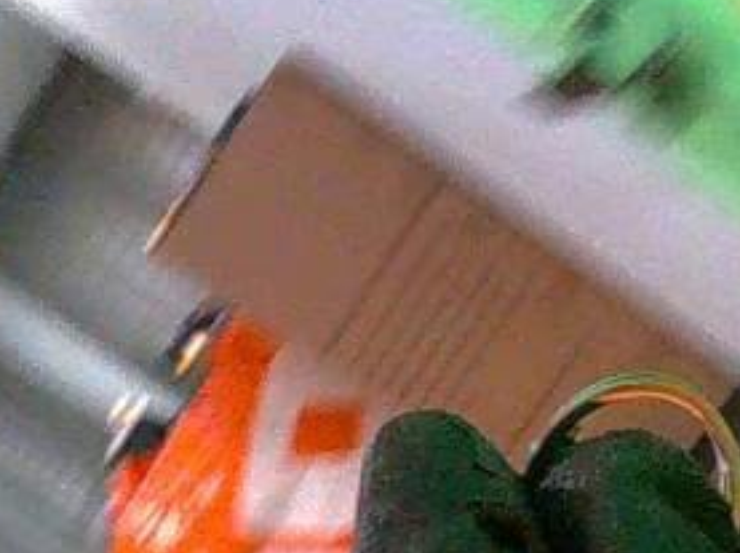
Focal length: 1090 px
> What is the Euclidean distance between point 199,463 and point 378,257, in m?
That's roughly 0.249 m.
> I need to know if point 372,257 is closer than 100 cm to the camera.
Yes
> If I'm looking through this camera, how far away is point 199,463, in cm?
87.4 cm from the camera.
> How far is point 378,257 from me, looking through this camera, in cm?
About 75.3 cm from the camera.
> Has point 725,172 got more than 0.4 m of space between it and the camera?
No
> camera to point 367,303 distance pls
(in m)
Point 367,303 sits about 0.754 m away.
